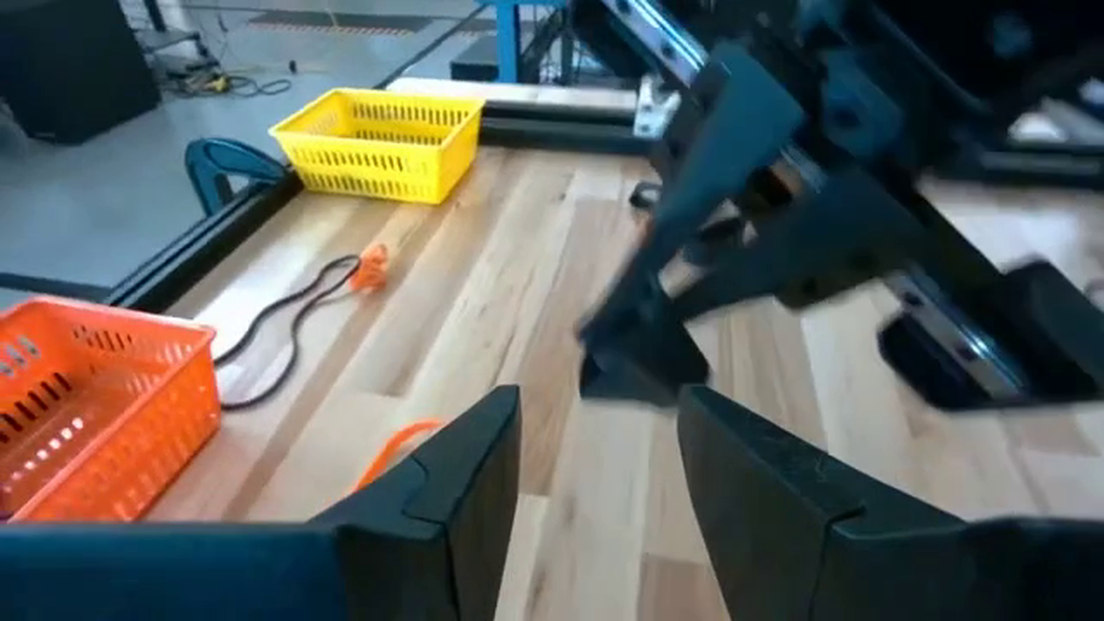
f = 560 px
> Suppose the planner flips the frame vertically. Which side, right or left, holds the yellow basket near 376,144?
left
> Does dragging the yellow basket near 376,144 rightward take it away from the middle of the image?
no
